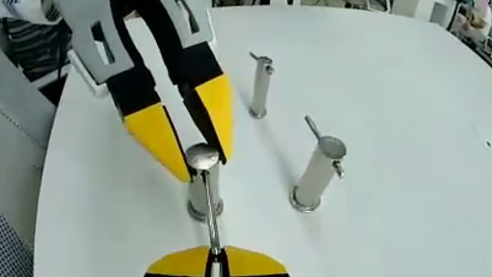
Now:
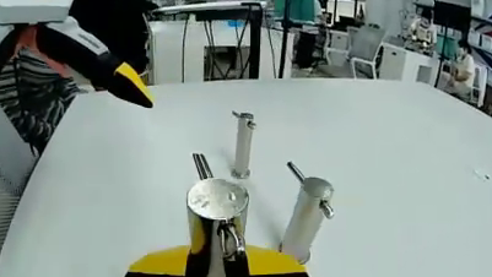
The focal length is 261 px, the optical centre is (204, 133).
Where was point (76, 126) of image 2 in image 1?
hidden
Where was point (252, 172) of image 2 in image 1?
[268, 112]
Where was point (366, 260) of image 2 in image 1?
[367, 209]
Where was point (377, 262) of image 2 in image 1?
[376, 213]
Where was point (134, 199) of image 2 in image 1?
hidden
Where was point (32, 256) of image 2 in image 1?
[68, 210]
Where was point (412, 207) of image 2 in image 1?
[415, 162]
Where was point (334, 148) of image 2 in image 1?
[347, 89]
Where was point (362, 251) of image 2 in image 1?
[365, 200]
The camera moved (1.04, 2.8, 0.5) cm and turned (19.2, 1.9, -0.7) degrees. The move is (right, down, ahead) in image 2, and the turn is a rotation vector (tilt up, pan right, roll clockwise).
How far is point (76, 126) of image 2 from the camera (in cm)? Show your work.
Same point in image 1: hidden, so can't triangulate
Estimated depth ~ 35.1 cm
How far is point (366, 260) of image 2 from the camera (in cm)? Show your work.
Same point in image 1: (367, 209)
Lens distortion: too large to triangulate
Estimated depth ~ 15.0 cm
